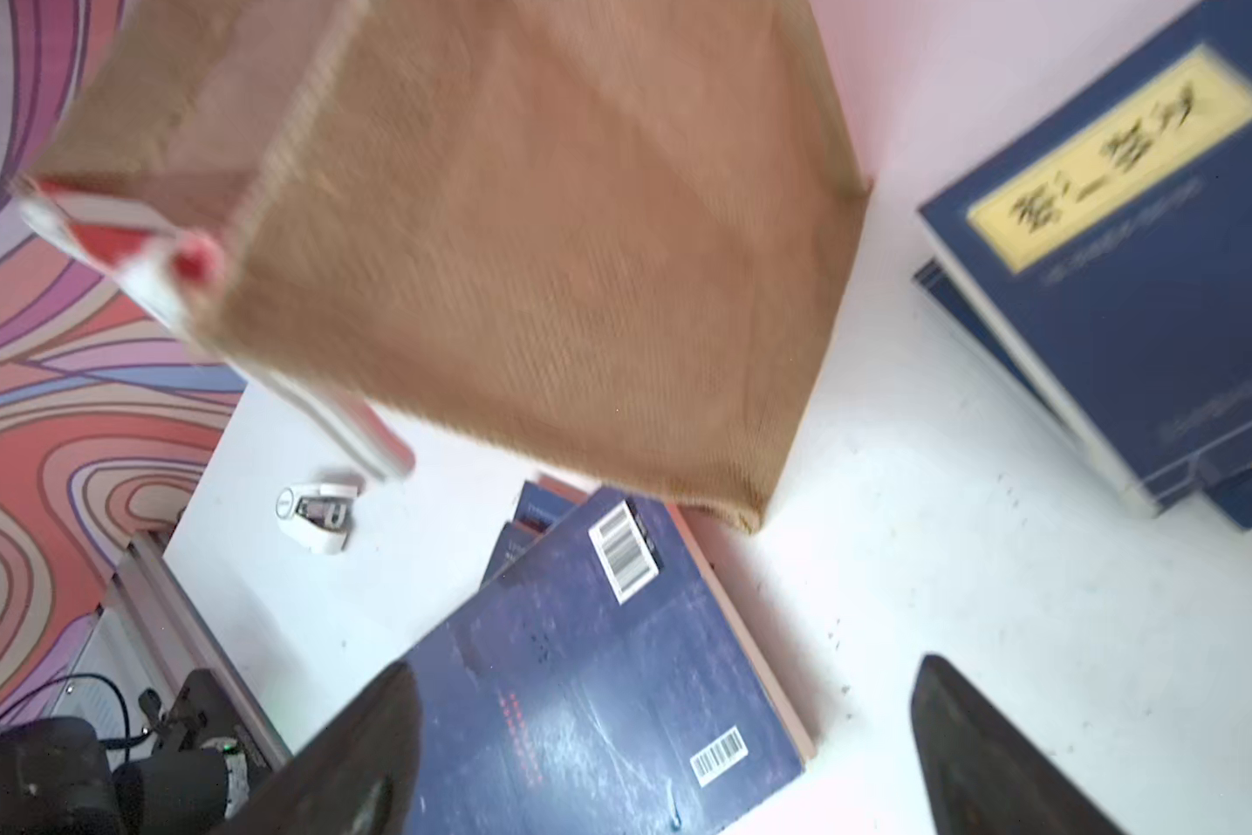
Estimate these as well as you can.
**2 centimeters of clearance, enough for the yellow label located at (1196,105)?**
nope

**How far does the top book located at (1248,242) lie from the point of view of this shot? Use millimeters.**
The camera is 198 millimeters from the top book located at (1248,242).

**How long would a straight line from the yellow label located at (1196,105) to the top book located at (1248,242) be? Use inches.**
About 2.1 inches, straight-line.

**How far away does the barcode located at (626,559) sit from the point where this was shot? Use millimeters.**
It's roughly 301 millimeters from the lens.

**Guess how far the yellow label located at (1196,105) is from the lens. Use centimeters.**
It's about 21.5 centimeters away.

